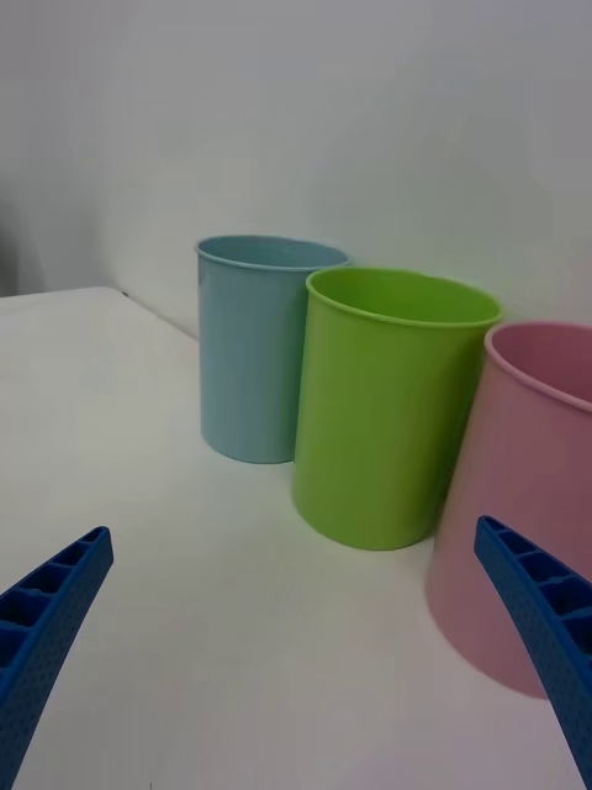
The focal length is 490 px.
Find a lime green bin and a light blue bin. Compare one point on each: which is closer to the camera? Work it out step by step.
Lime green bin: pixel (387, 390), depth ≈ 36.7 cm
Light blue bin: pixel (252, 305), depth ≈ 45.8 cm
Depths: 36.7 < 45.8
Closer: lime green bin
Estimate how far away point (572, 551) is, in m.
0.277
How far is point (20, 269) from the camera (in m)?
1.648
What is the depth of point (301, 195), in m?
0.585
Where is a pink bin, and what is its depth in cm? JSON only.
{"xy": [527, 448], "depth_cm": 27.8}
